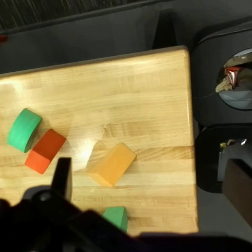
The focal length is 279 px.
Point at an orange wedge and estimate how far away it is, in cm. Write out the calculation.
Pixel: (112, 164)
Edges: (103, 157), (123, 174)
Span in pixels = √((123 − 103)² + (174 − 157)²) = 26 px
True span ≈ 4.7 cm
Distance = focal length × true span / span in pixels = 279 × 4.7 / 26 = 50.4 cm
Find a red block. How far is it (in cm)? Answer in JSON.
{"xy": [45, 151], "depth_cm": 46.3}
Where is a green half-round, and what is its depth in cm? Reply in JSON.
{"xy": [25, 130], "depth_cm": 48.6}
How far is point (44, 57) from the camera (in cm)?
152.9
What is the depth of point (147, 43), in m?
1.38
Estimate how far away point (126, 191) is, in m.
0.54
